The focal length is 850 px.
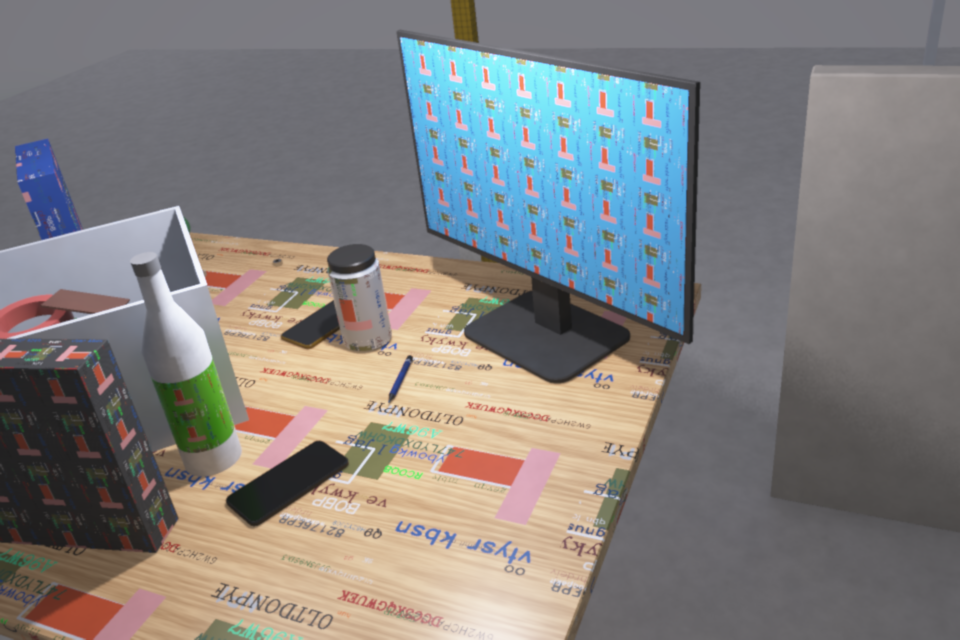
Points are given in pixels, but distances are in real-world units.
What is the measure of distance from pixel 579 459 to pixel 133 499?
0.523 meters

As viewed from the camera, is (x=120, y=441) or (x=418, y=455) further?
(x=418, y=455)

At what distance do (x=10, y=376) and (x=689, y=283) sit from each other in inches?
29.94

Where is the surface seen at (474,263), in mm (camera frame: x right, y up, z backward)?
(-10, 102, -1538)

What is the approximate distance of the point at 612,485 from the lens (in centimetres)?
101.7

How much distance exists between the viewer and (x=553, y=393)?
1.184 metres

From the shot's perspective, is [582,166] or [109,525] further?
[582,166]

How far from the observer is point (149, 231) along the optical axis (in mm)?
1325

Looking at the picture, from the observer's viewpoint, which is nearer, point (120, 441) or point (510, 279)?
point (120, 441)

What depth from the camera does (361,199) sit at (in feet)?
12.302

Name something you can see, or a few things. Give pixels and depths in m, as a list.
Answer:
- phone (313, 328): 1.387 m
- tile (83, 302): 1.182 m

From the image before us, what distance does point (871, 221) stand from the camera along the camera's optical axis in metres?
1.555

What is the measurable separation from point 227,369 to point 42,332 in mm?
230

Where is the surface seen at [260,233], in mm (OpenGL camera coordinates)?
(-913, 360, -3554)

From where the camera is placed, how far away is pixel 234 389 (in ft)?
3.855

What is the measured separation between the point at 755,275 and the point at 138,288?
2078 mm

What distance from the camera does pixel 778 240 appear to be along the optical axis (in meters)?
3.026

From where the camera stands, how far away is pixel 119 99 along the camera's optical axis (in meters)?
5.636
